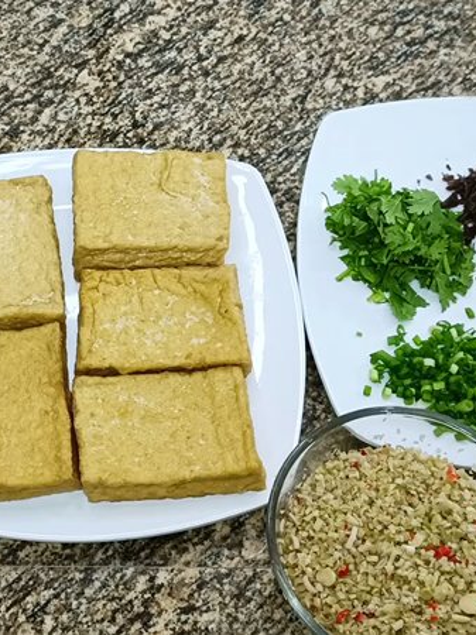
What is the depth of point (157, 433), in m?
0.45
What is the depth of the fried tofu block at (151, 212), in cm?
49.2
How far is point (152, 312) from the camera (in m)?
0.47
